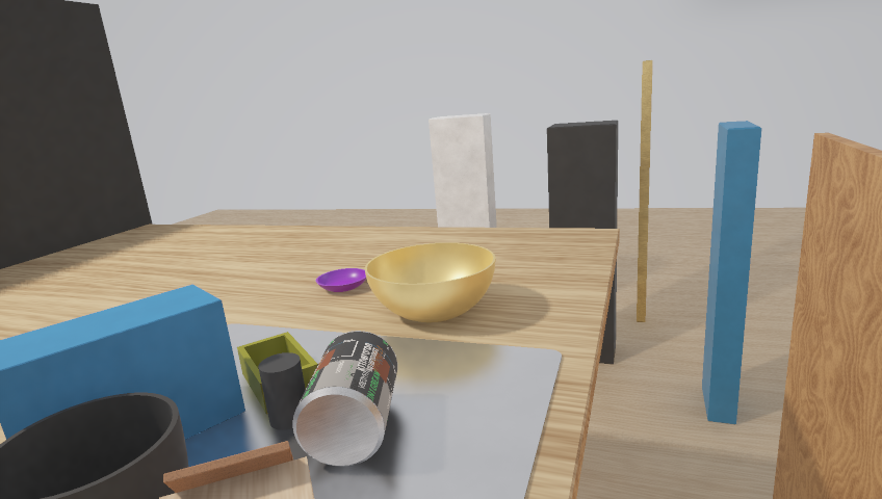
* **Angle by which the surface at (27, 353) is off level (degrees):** 0
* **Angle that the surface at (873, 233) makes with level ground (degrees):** 90
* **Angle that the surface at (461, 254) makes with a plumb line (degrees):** 13
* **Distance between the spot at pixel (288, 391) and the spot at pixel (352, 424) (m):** 0.094
